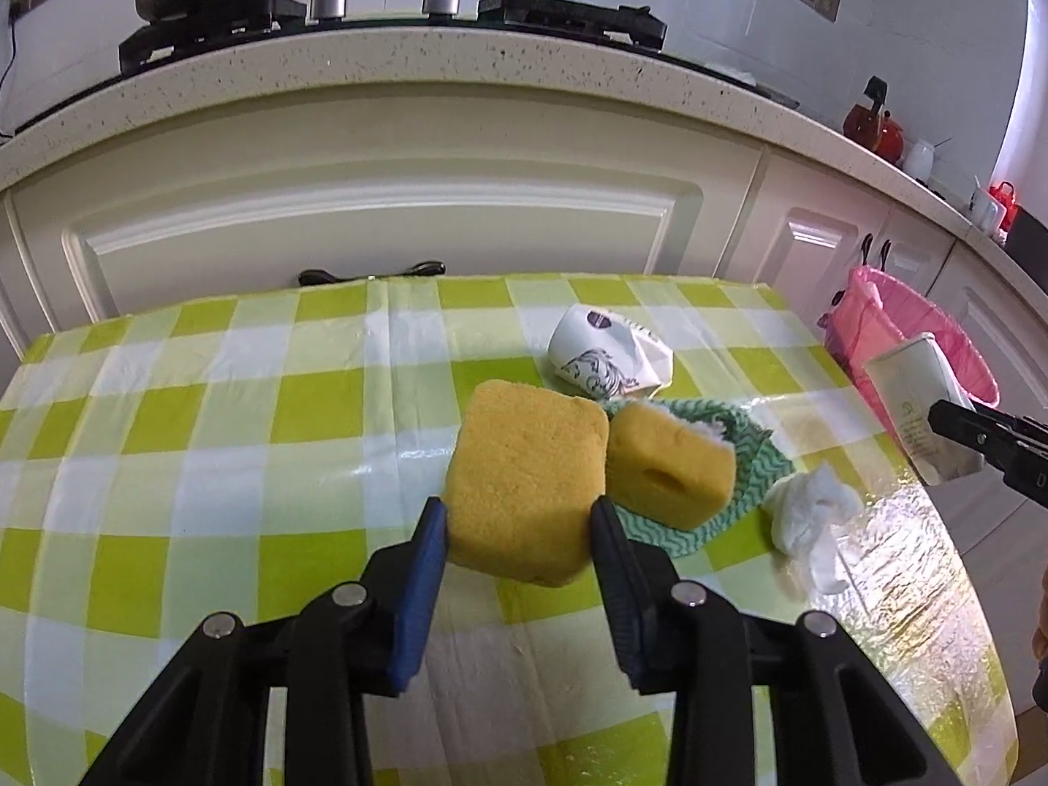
### Which sits in front relative to the camera, the white tissue at pixel 804,504 or the crushed white paper cup at pixel 609,356?
The white tissue.

### width of the yellow sponge at pixel 523,481? In millimeters, please.
44 millimetres.

### I need the actual distance from the white tissue at pixel 804,504 to the crushed white paper cup at pixel 609,356, not the on-screen one. In millimeters, please.
136 millimetres.

### Looking at this photo, what's the depth of the yellow sponge at pixel 523,481? In millimeters, please.
129 millimetres.

